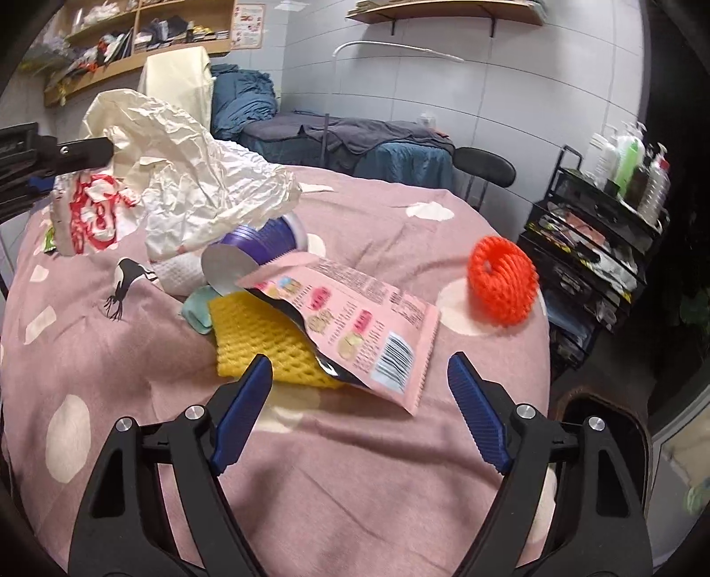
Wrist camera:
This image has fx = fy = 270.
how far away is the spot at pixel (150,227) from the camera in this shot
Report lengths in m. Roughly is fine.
About 0.11 m.
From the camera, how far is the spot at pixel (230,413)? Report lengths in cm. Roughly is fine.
About 7 cm.
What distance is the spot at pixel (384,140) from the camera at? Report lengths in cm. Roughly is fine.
About 88 cm.
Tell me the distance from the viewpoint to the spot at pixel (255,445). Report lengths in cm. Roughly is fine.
About 13 cm.
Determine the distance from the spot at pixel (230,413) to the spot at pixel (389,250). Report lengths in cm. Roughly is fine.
About 24 cm.
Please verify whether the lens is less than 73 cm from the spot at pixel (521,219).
No.
